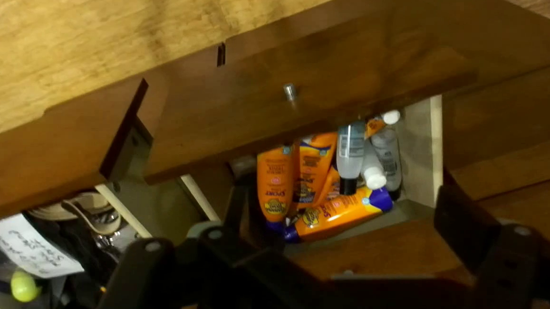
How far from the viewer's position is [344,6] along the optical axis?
42.96 inches

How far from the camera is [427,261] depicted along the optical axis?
401 millimetres

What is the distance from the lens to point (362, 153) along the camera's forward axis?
20.51 inches

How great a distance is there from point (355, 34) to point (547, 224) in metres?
0.31

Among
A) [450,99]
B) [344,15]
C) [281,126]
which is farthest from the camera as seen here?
[344,15]

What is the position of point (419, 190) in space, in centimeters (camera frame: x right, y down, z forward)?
(21.9, 5.5, 52.7)

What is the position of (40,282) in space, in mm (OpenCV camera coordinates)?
(-353, 192, 522)

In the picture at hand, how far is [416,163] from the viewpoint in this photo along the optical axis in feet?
1.64

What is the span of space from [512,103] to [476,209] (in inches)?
20.81

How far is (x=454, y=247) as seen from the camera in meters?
0.14

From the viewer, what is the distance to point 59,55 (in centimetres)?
120.1

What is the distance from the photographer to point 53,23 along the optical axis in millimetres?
1137

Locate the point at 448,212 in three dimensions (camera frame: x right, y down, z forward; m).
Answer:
(0.074, 0.025, 0.148)

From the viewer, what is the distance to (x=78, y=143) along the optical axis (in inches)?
16.54

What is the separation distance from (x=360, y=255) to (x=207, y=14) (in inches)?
39.36

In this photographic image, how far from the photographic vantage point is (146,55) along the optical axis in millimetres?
1235

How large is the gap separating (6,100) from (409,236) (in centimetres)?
146.4

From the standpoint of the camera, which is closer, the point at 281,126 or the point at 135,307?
the point at 135,307

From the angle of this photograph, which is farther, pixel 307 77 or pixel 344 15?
pixel 344 15

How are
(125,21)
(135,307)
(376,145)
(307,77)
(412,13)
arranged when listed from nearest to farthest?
(135,307) → (307,77) → (376,145) → (412,13) → (125,21)

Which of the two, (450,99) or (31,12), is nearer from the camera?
(450,99)

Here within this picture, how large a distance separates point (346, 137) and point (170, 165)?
26.3cm

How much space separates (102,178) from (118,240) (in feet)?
0.48
